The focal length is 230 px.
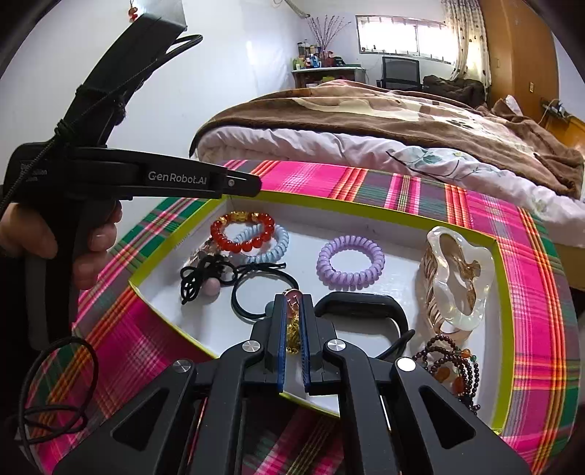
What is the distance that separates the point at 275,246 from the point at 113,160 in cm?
14.8

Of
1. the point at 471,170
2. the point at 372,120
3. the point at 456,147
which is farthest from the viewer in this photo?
the point at 372,120

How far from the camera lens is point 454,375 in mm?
90

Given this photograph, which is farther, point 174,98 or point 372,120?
point 174,98

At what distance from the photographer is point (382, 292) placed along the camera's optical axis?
0.15m

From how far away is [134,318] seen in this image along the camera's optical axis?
0.543ft

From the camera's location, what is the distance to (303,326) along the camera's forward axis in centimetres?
9.5

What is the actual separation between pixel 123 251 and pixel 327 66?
273.8 cm

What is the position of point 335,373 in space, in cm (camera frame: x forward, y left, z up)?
(6.9, -1.6, -4.5)

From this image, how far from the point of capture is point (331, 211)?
19.8cm

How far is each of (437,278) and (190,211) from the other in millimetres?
288

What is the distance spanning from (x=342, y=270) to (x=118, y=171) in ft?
0.53

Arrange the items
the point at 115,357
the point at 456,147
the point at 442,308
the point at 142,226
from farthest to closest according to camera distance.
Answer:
the point at 456,147 > the point at 142,226 > the point at 115,357 > the point at 442,308

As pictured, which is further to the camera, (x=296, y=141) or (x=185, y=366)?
(x=296, y=141)

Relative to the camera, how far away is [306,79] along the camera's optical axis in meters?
2.07

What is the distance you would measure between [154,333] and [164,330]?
0.01 meters

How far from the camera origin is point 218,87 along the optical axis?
1321 mm

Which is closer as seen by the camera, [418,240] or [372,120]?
[418,240]

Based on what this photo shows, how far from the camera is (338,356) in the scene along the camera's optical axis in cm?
7.2

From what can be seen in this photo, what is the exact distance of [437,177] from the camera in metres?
0.42

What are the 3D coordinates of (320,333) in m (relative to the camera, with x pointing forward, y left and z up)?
(0.088, -0.012, -0.037)

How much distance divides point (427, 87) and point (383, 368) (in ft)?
8.34

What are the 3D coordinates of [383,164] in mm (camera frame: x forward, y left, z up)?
(486, -223, 195)
